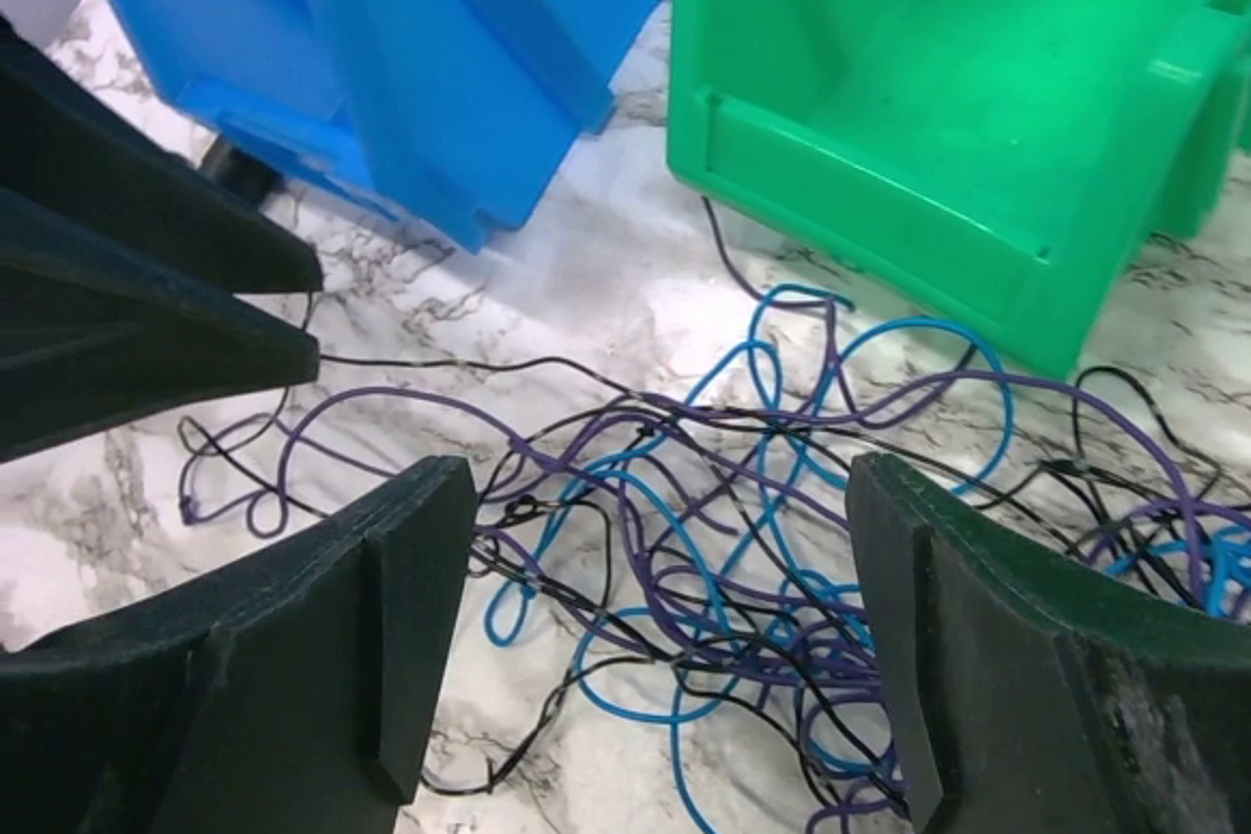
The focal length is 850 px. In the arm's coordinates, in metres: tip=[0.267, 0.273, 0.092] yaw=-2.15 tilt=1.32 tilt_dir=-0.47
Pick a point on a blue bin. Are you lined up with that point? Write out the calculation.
Blue bin: pixel (403, 20)
Where the gripper would land if it went straight down: (792, 556)
Gap right in the picture ≈ -0.070 m
Gap up in the picture ≈ 0.129 m
Picture right, in the arm's axes = (cos(yaw), sin(yaw)) = (cos(-2.15), sin(-2.15)) = (-0.547, -0.837)
Picture up, in the arm's axes = (-sin(yaw), cos(yaw)) = (0.837, -0.547)
Move = gap right × picture right + gap up × picture up = -0.070 × (-0.547, -0.837) + 0.129 × (0.837, -0.547) = (0.146, -0.012) m
New position = tip + move = (0.267, 0.273) + (0.146, -0.012) = (0.413, 0.261) m
Length of the move = √(0.146² + (-0.012)²) = 0.146 m
Lined up (within 0.02 m)? 0.146 ≥ 0.02, so no
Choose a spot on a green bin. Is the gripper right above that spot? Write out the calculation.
Green bin: pixel (976, 67)
Where the gripper would land if it went straight down: (792, 556)
Gap right in the picture ≈ 0.065 m
Gap up in the picture ≈ 0.130 m
Picture right, in the arm's axes = (cos(yaw), sin(yaw)) = (cos(-2.15), sin(-2.15)) = (-0.547, -0.837)
Picture up, in the arm's axes = (-sin(yaw), cos(yaw)) = (0.837, -0.547)
Move = gap right × picture right + gap up × picture up = 0.065 × (-0.547, -0.837) + 0.130 × (0.837, -0.547) = (0.073, -0.126) m
New position = tip + move = (0.267, 0.273) + (0.073, -0.126) = (0.340, 0.147) m
Length of the move = √(0.073² + (-0.126)²) = 0.146 m
Lined up (within 0.02 m)? 0.146 ≥ 0.02, so no
